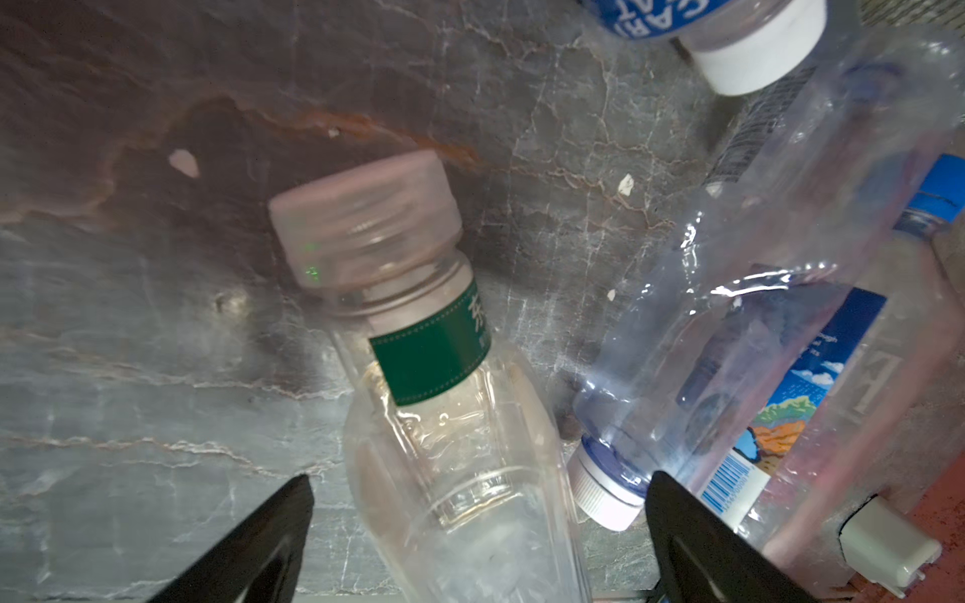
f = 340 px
Input: my fingertips and the green-labelled bottle near (434, 344): how far apart (mm)? No need to be exact. Leave out the unit.
Output: 47
